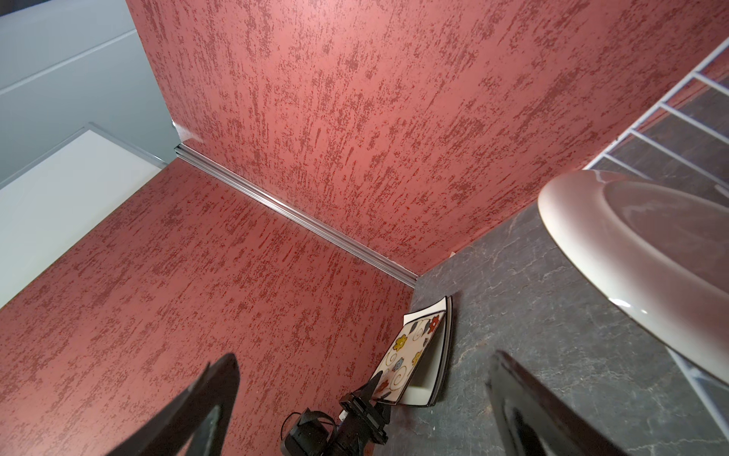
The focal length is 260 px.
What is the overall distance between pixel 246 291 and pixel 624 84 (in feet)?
2.961

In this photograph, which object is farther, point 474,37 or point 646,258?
point 474,37

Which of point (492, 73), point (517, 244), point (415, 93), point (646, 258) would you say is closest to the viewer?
point (646, 258)

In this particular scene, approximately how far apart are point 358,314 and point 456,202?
1.517ft

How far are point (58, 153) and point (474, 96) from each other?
117.2 centimetres

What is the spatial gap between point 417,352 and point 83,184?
41.17 inches

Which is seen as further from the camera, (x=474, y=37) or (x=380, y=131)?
(x=380, y=131)

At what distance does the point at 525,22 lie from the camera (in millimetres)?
345

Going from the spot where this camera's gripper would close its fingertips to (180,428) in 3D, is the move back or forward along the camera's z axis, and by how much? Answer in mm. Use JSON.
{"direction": "back", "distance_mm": 27}

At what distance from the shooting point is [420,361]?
0.552 meters

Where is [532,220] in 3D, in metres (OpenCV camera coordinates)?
(0.331, -0.002, 0.491)

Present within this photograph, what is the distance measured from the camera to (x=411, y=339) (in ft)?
2.068

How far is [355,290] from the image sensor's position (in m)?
0.879

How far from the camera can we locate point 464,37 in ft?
1.245

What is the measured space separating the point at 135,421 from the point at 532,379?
0.840 m

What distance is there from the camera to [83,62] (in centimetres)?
146.7

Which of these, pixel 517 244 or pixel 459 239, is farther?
pixel 459 239

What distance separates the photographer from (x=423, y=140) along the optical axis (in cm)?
52.7

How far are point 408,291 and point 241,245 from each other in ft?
1.956

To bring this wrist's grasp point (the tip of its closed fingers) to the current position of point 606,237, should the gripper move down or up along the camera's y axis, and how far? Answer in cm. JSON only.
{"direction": "up", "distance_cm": 4.2}

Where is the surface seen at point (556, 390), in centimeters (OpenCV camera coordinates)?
(24.1, 19.3, 31.4)

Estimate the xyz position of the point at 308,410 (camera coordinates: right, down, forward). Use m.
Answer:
(-0.099, 0.337, 0.489)

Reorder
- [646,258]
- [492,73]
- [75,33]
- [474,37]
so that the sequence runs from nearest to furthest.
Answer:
[646,258], [474,37], [492,73], [75,33]

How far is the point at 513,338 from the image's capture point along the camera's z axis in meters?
0.406

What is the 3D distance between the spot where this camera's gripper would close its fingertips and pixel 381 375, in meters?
0.553

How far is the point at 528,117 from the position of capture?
429mm

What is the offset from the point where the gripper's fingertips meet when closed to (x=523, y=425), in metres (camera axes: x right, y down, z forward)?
(0.051, 0.008, -0.016)
